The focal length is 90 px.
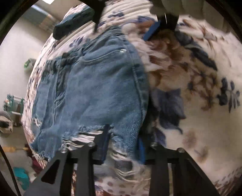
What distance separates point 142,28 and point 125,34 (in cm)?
3.9

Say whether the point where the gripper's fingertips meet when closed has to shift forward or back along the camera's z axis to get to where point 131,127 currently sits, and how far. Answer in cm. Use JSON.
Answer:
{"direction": "back", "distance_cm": 2.6}

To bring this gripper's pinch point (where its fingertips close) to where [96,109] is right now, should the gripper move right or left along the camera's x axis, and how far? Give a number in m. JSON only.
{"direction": "left", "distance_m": 0.037}

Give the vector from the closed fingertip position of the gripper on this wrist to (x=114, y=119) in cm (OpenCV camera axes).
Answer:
(-1.0, -1.2, -1.3)

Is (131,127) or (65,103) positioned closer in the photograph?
(131,127)

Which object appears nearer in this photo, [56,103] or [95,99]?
[95,99]

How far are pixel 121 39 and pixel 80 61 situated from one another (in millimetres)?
97

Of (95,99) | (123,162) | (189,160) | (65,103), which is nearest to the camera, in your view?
(189,160)

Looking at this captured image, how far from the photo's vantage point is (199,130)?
9.0 cm

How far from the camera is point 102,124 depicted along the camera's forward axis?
0.403 ft

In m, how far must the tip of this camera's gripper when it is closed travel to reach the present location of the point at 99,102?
0.047

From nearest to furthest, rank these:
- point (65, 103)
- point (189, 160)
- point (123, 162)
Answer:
point (189, 160), point (123, 162), point (65, 103)

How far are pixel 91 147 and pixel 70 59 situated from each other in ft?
0.706

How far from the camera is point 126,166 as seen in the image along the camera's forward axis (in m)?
0.102

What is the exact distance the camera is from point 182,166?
48 millimetres

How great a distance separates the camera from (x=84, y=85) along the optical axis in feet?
0.498

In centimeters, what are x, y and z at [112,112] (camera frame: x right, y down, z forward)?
(-1.2, 1.3, 11.9)

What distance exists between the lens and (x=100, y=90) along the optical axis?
14.0 centimetres

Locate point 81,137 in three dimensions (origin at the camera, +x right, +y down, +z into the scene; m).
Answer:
(-0.060, 0.053, 0.125)

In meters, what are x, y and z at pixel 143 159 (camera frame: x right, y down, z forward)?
(0.019, 0.050, 0.068)

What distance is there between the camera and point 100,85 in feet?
0.464

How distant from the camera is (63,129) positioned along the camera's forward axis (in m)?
0.152

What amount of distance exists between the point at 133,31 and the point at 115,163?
0.777ft

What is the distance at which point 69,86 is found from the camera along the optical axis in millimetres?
172

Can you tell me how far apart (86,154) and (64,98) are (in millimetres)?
155

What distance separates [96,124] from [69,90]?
3.93 inches

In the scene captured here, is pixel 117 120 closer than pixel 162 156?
No
